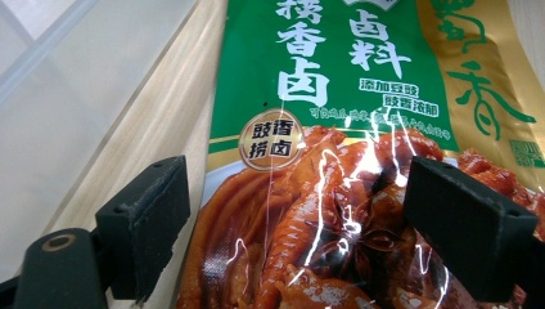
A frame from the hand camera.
1. How far would I have to move to get from the point at [246, 106] to the point at [345, 218] in a straight line? In cm, please.
5.8 centimetres.
2. Which is closer to the camera if you compare the point at [192, 130] and the point at [351, 224]?
The point at [351, 224].
3. If I'm looking through this camera, how far away is the point at [140, 201]? In cm, please.
6.4 centimetres.
